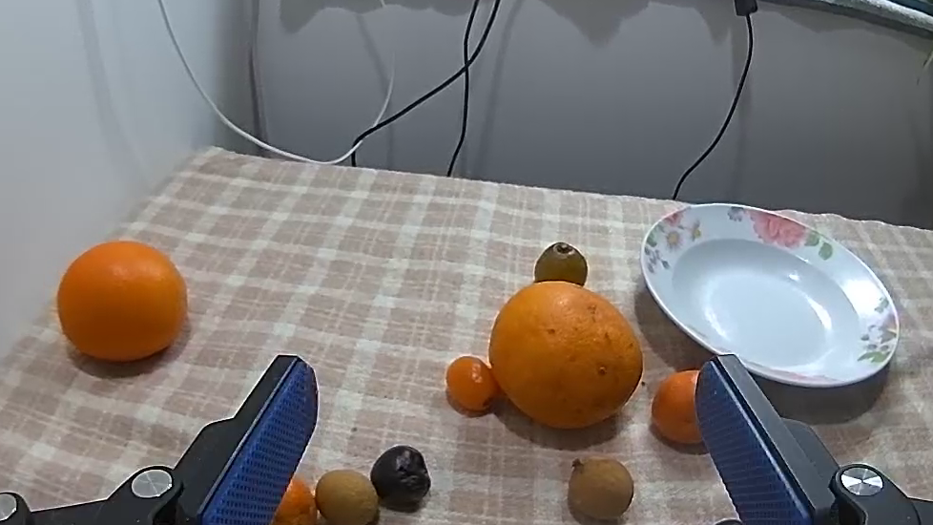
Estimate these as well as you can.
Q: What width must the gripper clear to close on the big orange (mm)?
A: About 71 millimetres
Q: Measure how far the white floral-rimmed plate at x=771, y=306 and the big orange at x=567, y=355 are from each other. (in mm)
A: About 181 millimetres
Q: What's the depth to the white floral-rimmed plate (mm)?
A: About 352 millimetres
